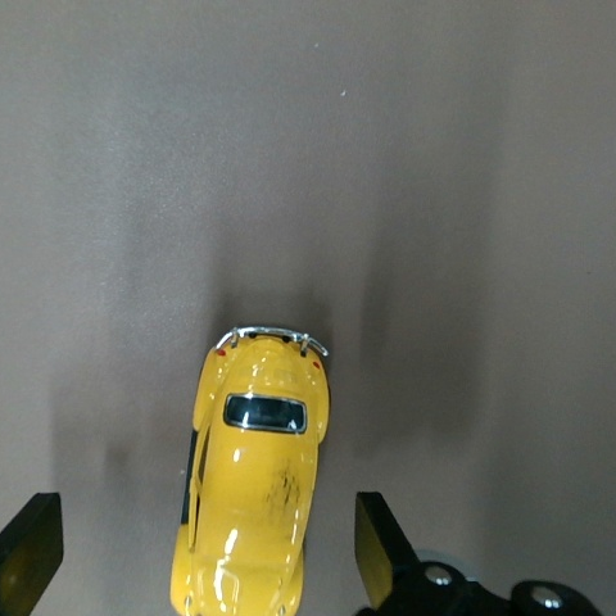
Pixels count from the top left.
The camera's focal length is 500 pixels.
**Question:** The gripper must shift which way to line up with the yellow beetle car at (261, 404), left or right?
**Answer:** Right!

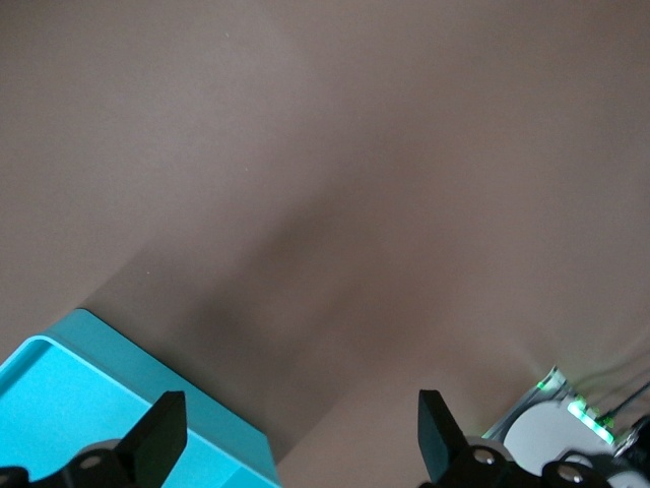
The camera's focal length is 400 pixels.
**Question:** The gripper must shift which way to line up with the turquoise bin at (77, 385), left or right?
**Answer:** Left!

